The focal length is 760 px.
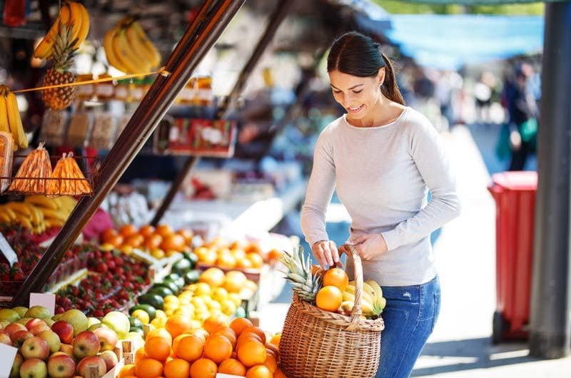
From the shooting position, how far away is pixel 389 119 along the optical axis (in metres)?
3.04

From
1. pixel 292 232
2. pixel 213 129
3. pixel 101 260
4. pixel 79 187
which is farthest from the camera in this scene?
pixel 292 232

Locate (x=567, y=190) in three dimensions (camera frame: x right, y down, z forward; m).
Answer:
(2.17, 0.01, 5.84)

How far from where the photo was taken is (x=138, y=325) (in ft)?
13.5

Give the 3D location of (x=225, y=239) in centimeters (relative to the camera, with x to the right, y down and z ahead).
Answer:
(-54, 47, 693)

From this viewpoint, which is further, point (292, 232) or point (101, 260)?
point (292, 232)

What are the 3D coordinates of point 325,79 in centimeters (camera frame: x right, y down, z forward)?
(114, -316, 2188)

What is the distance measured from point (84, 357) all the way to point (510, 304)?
4.00m

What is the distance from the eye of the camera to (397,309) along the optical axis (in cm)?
301

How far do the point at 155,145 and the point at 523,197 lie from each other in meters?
3.02

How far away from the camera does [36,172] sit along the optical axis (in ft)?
11.0

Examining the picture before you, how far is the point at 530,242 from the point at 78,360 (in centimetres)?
406

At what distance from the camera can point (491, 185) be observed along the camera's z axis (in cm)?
634

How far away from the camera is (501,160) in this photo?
1580cm

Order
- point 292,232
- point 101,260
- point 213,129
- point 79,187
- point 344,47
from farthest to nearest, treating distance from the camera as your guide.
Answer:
1. point 292,232
2. point 213,129
3. point 101,260
4. point 79,187
5. point 344,47

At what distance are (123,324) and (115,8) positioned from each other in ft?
19.7

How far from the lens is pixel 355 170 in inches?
119

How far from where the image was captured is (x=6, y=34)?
5.92m

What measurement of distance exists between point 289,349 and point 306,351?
0.49 feet

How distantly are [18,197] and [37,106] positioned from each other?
5.75 feet

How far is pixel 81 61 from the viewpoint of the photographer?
449 inches

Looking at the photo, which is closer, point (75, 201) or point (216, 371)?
point (216, 371)

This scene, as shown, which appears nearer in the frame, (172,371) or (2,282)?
(172,371)
